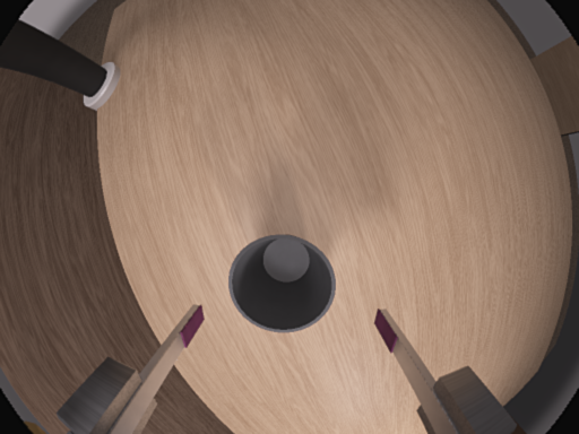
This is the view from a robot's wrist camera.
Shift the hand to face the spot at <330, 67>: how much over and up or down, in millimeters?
49 millimetres to the right and 215 millimetres up.
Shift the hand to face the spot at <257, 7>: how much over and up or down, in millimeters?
52 millimetres to the left and 352 millimetres up.
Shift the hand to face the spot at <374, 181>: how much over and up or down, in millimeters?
92 millimetres to the right and 71 millimetres up.
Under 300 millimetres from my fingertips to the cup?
Yep.
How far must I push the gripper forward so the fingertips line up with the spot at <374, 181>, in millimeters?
About 134 millimetres.
